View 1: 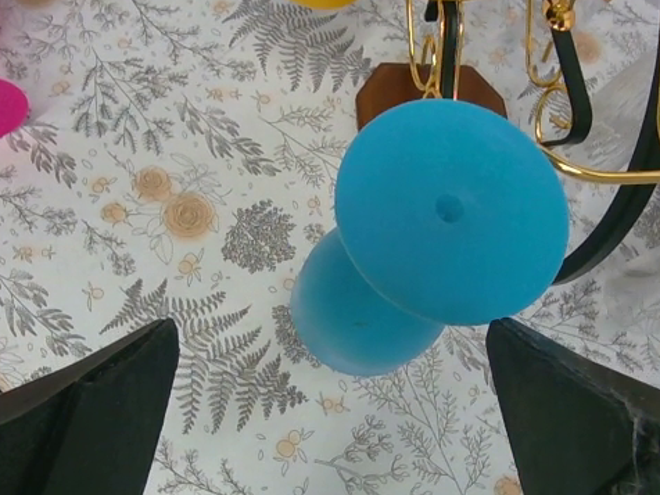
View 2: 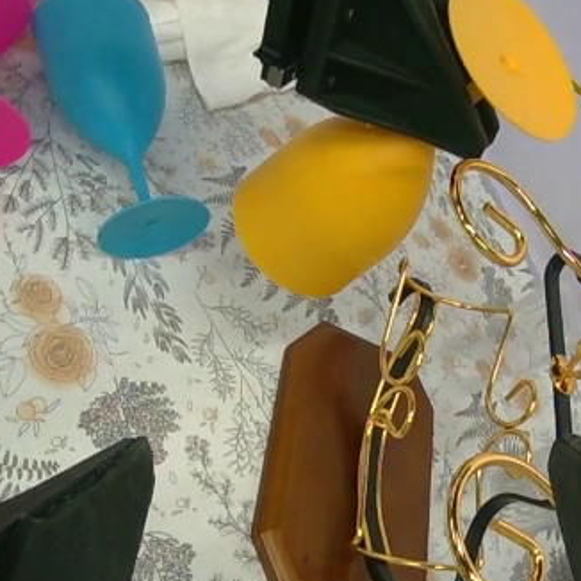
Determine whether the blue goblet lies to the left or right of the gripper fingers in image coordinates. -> left
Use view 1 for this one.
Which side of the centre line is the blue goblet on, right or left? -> right
